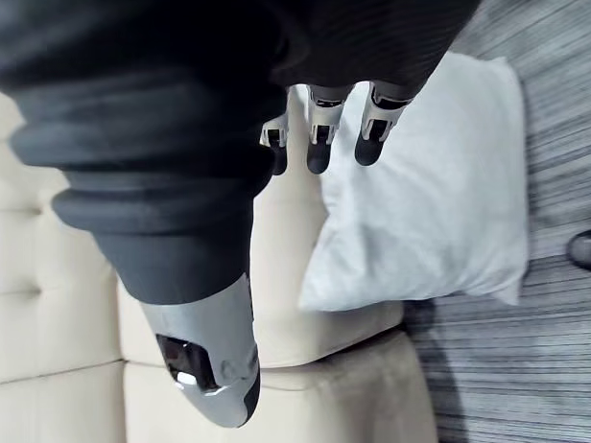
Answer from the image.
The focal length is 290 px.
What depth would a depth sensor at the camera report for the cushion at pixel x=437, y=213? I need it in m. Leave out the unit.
0.410
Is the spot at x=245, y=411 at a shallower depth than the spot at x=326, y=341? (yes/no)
Yes
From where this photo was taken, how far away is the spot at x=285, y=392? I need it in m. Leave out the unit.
0.357
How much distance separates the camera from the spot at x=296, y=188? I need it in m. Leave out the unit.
0.428
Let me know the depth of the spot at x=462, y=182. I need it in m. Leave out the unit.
0.426
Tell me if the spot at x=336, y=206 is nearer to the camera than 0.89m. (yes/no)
Yes
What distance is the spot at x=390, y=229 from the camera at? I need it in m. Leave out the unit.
0.394
